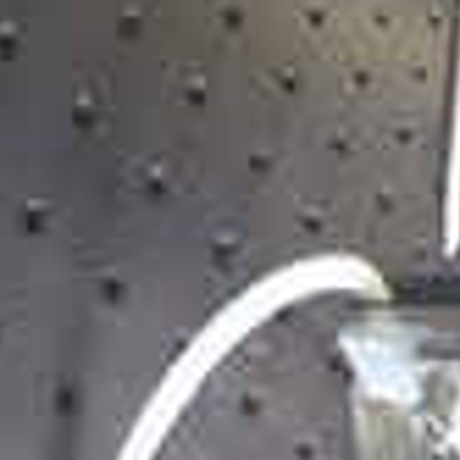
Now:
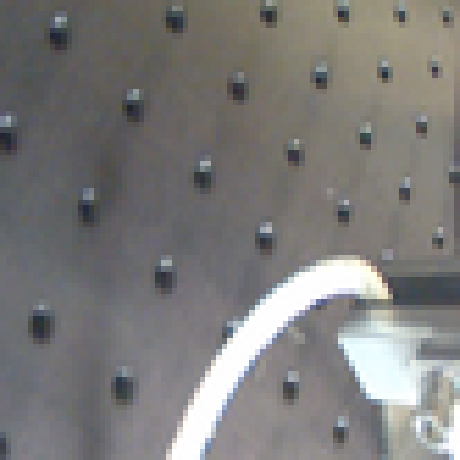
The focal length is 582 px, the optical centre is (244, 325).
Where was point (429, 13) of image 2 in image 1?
[414, 16]
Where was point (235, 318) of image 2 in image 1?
[190, 330]
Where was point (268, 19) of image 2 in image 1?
[232, 22]
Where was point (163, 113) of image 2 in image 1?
[115, 120]
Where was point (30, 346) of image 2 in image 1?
out of view
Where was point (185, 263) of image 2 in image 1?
[136, 274]
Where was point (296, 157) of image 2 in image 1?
[260, 165]
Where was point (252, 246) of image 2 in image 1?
[209, 257]
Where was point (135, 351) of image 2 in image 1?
[81, 364]
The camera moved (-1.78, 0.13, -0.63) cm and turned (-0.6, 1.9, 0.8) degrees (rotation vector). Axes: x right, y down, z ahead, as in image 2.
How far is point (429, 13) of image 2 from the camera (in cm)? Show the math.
Match in image 1: (414, 16)
Lens distortion: too large to triangulate
Depth ≈ 22.9 cm
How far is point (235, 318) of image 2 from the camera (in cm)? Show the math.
Match in image 1: (190, 330)
Lens distortion: small
Without the rotation = (190, 330) rotated by (0.6, -1.9, -0.8) degrees = (171, 325)
Parallax in x = 171 - 235 = -64 px
Pixels from centre = 171 - 244 = -73 px
Depth = (focal length × move right - pixels from centre × move ahead) / parallax = (582 × (-1.78) - (-73) × (-0.63)) / (-64) = (-1035.96 - 45.99) / (-64) = -1081.95 / (-64) = 16.9 cm
